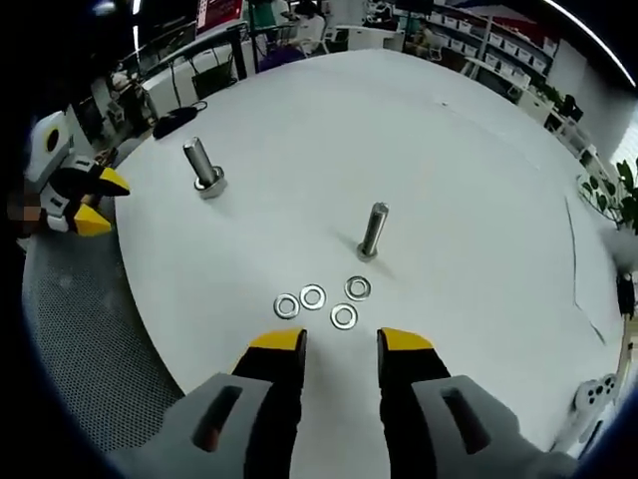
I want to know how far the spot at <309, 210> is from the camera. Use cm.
19.2 centimetres.
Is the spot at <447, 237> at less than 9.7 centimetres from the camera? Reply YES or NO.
NO.
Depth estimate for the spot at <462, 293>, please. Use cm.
15.2 centimetres.
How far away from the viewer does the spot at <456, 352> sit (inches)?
5.0 inches.
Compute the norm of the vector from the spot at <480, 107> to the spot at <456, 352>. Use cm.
58.2 centimetres.
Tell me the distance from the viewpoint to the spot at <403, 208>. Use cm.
19.4 centimetres.
